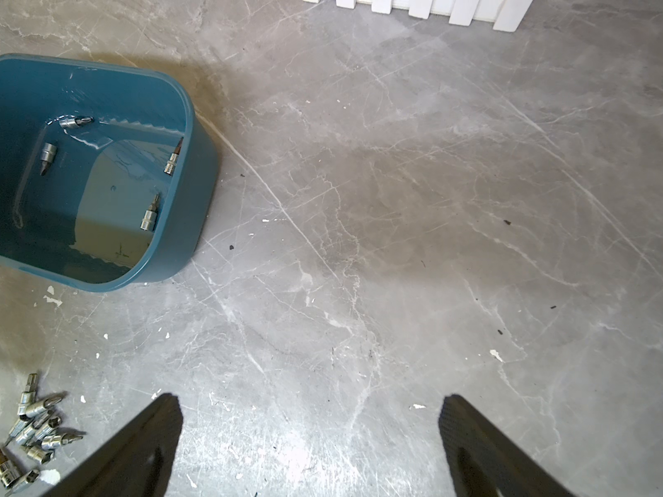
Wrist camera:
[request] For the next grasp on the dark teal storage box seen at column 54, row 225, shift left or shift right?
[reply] Easy: left.
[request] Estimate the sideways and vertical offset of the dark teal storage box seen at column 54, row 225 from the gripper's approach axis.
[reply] The in-plane displacement from the gripper axis to the dark teal storage box seen at column 54, row 225 amounts to 10.4in to the left and 0.9in down.
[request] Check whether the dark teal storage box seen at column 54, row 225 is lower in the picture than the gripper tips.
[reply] No.
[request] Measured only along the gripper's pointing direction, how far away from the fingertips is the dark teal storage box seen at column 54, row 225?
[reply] The dark teal storage box seen at column 54, row 225 is 8.3in ahead.
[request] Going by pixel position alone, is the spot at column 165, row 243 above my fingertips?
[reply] Yes.
